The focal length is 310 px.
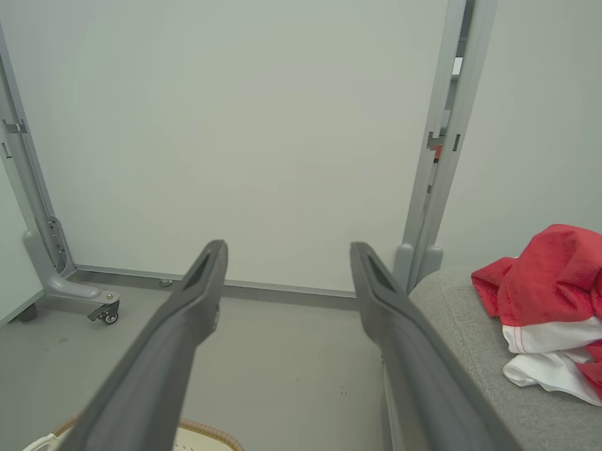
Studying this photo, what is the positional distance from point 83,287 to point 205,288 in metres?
0.858

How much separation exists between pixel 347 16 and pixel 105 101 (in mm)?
541

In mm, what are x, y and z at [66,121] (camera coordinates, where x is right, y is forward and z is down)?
(-555, 673, -246)

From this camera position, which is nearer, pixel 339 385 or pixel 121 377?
pixel 121 377

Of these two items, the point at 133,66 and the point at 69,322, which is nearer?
the point at 133,66

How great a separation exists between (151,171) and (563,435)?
2.597ft

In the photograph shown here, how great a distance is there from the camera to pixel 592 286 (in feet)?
0.925

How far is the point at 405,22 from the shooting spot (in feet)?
1.832

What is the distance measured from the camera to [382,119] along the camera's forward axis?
63.1cm

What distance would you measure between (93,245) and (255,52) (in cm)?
67.0

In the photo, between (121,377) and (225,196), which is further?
(225,196)

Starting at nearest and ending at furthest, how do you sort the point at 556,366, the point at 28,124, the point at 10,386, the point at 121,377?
the point at 121,377
the point at 556,366
the point at 10,386
the point at 28,124

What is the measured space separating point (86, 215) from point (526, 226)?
42.17 inches

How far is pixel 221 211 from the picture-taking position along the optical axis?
74.2cm

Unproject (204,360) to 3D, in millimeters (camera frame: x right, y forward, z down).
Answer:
(-216, 672, 304)

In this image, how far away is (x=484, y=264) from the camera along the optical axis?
2.434 ft

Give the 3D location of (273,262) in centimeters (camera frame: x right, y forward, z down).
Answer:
(-7.3, 79.2, 9.7)

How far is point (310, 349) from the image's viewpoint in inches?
28.40

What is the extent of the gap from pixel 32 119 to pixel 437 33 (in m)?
0.904

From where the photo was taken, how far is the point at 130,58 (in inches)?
23.93

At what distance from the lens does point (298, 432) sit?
1.809ft

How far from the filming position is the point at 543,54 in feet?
1.840

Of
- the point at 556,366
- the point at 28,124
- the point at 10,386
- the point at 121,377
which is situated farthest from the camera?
the point at 28,124
